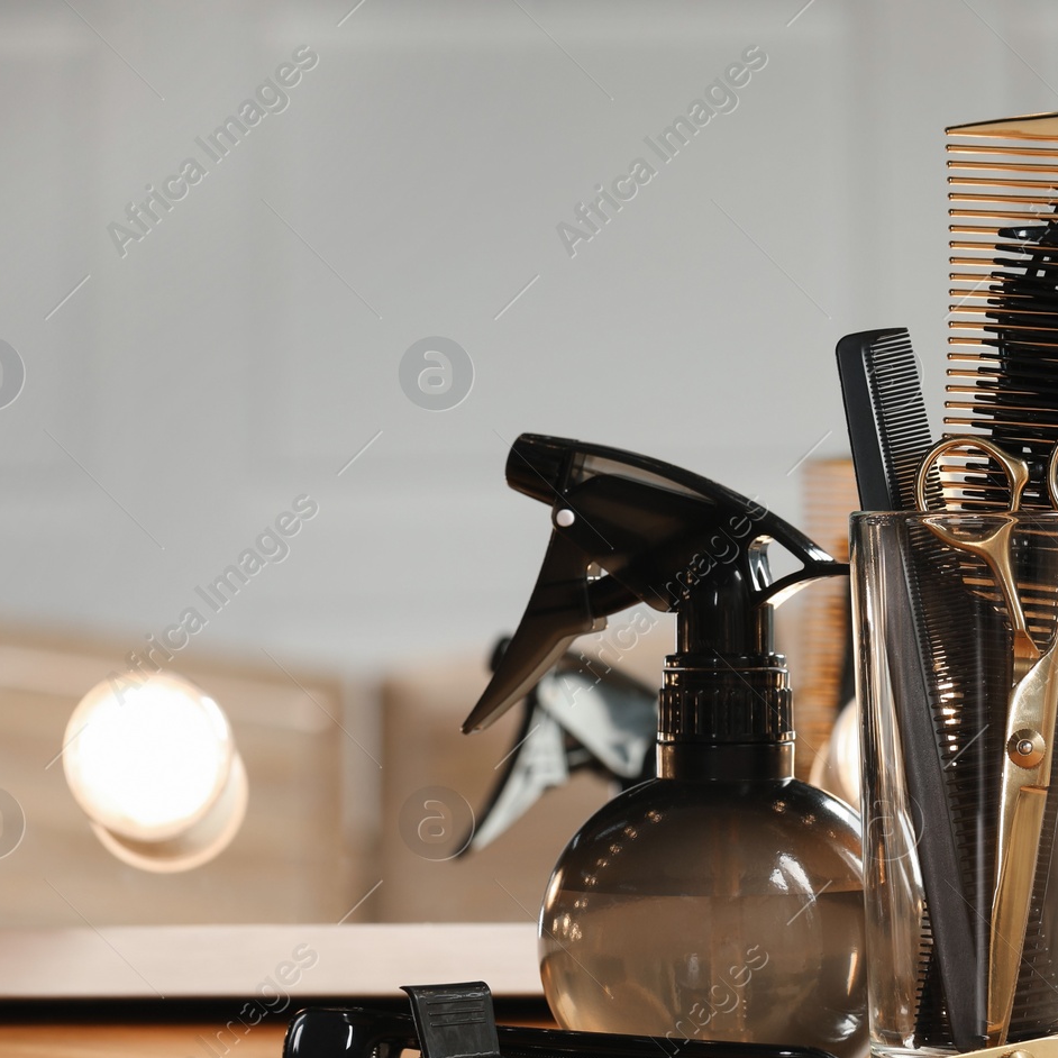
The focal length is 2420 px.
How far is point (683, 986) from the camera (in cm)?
62.5
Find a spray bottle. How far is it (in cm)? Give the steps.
Pixel: (721, 794)
Endpoints: (619, 449), (742, 1037)
Span in the image = √((742 - 619)² + (1037 - 449)²) = 601 px
Real span ≈ 16.0 cm
Distance = focal length · real span / span in the image = 2420 · 16.0 / 601 = 64.4 cm
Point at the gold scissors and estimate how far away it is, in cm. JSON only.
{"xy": [1030, 676], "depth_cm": 58.7}
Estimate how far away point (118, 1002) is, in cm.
79.7
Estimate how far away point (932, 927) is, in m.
0.591
